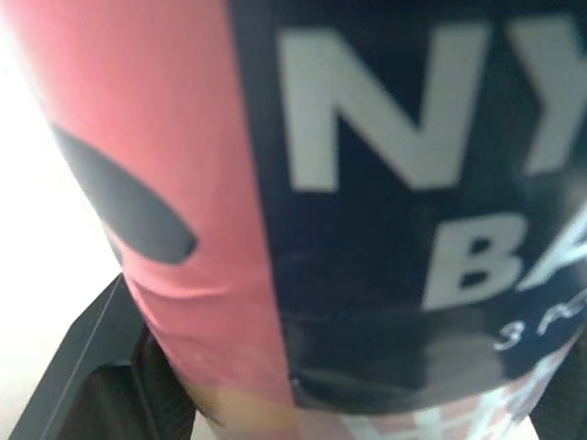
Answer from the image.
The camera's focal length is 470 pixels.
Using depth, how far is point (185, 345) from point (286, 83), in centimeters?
approx 3.5 cm
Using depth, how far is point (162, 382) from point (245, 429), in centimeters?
approx 1.3 cm
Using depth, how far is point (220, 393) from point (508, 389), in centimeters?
approx 3.6 cm
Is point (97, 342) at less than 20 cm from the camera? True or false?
true
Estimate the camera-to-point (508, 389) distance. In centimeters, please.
5.7 cm, roughly.
